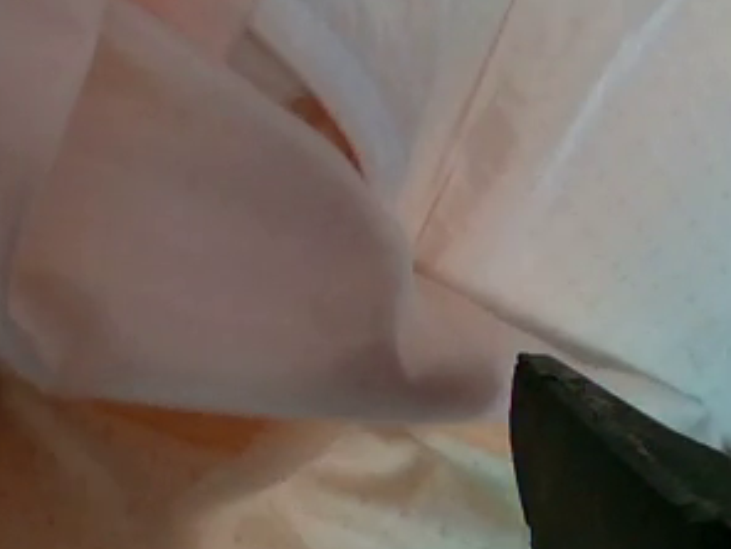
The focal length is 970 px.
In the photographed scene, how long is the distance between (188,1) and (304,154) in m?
0.029

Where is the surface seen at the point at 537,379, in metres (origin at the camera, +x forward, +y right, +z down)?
(0.137, 0.023, 0.014)

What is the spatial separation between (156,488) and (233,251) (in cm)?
4.7

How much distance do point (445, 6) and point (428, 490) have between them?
97 millimetres

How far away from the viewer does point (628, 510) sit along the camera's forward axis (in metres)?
0.102

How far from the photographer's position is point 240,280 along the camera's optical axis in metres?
0.154

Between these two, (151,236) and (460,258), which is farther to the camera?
(460,258)

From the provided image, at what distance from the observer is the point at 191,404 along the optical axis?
6.16 inches

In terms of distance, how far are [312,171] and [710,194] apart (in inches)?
4.01

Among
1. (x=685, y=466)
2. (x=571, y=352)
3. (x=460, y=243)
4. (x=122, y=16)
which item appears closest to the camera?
(x=685, y=466)

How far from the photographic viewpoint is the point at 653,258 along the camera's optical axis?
0.719 feet

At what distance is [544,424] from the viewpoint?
13.2cm

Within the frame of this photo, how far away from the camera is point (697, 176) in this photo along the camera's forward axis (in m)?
0.210

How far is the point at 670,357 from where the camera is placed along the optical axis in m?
0.238

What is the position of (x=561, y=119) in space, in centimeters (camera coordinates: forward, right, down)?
(19.0, 3.7, -3.0)

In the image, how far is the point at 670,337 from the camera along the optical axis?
234mm

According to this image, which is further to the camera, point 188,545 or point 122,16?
point 188,545

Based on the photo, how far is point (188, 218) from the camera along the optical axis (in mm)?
148

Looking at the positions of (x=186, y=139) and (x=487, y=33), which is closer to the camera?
(x=186, y=139)

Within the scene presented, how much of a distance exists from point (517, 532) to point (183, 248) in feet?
0.357

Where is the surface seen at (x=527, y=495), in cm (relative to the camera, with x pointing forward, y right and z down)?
(14.3, 2.3, 3.2)

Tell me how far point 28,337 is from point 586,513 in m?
0.081

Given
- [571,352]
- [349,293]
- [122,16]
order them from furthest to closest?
[571,352]
[349,293]
[122,16]
